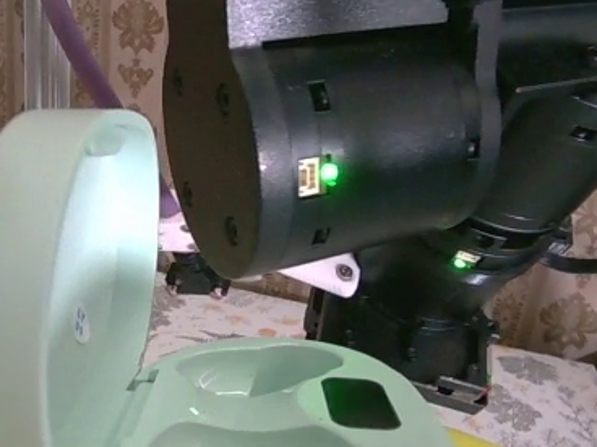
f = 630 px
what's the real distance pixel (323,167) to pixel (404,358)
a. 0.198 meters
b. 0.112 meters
b
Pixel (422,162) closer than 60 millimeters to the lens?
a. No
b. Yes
a
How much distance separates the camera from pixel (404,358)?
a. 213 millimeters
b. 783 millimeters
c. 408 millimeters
a
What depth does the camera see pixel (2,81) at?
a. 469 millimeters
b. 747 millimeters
b
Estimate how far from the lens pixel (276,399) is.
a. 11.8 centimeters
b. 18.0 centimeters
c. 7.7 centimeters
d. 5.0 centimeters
c
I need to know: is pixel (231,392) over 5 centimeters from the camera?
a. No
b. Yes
b
